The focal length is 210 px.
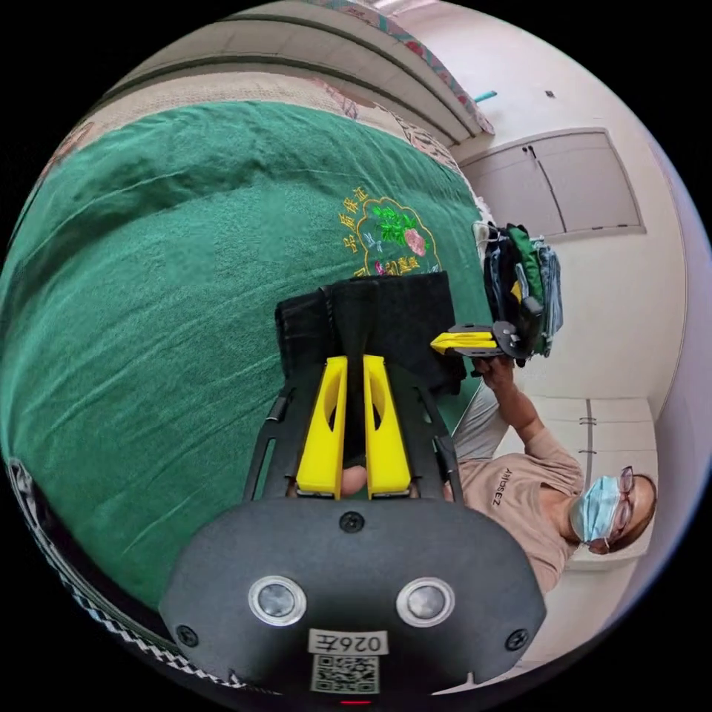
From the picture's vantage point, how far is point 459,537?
0.133 feet

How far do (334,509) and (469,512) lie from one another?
4.0 centimetres

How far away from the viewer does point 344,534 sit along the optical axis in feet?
0.142

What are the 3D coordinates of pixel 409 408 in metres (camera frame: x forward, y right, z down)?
(0.089, 0.023, 0.020)

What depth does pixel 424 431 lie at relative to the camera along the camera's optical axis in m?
0.079

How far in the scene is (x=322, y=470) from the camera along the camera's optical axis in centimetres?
6.5

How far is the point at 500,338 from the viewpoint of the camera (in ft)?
0.810

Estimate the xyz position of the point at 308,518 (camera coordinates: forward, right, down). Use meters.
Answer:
(0.046, -0.014, 0.043)

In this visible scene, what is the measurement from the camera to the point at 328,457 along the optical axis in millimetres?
69

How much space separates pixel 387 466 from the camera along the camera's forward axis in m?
0.067

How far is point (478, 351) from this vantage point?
0.793ft

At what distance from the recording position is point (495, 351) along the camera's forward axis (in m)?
0.239

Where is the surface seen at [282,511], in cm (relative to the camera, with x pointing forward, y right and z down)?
(4.7, -2.1, 4.2)
